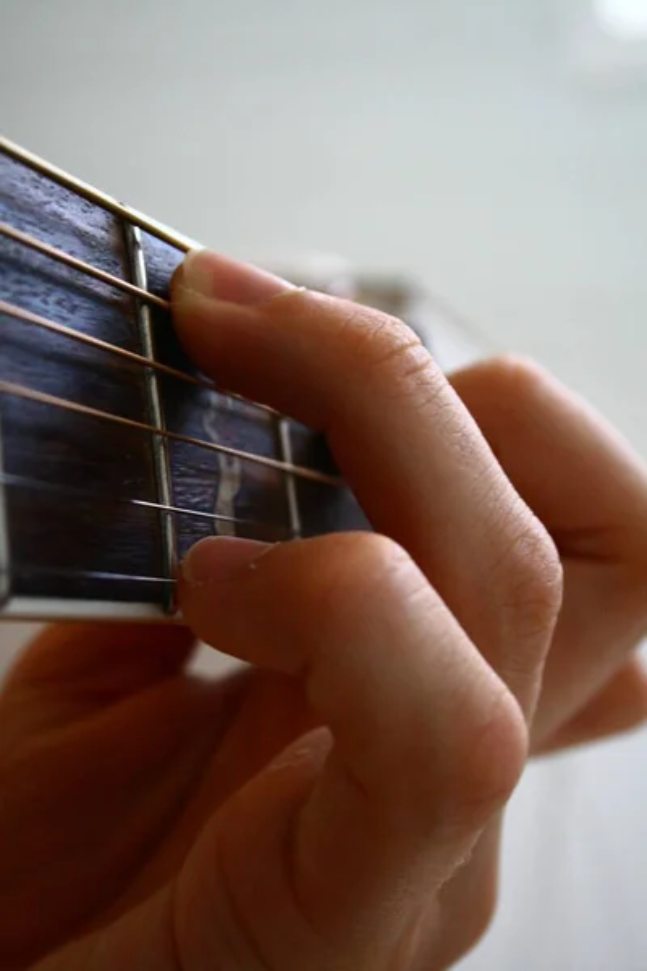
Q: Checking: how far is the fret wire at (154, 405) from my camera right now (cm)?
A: about 17.6 centimeters
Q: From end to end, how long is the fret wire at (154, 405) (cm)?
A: about 4.6 centimeters
